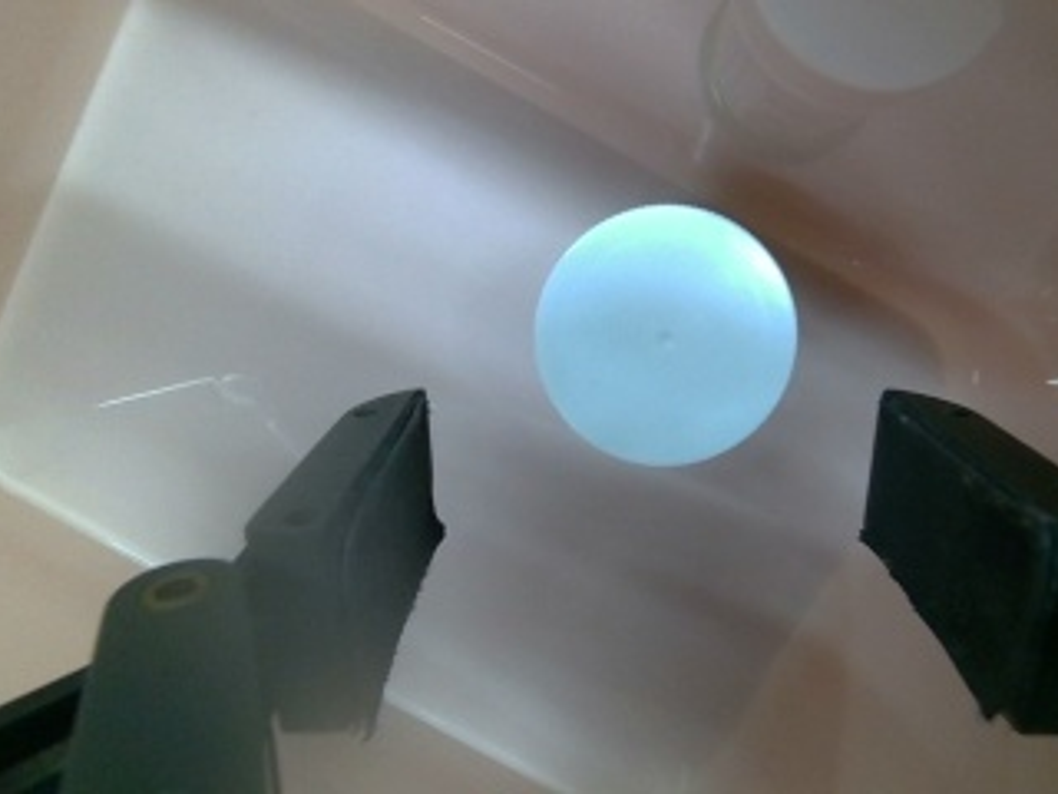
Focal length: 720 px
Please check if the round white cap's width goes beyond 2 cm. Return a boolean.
true
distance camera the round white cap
Judging by eye, the round white cap is 10.9 cm from the camera.
